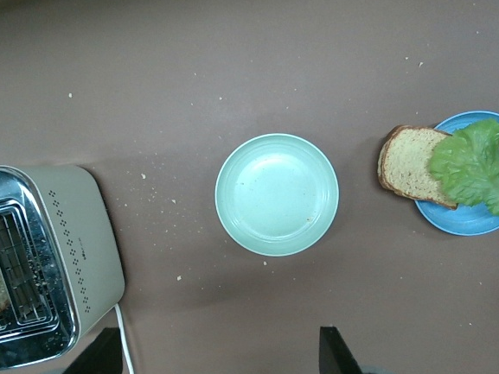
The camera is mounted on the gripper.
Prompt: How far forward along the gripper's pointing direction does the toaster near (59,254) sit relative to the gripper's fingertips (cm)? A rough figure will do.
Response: approximately 24 centimetres

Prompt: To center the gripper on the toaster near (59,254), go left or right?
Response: left

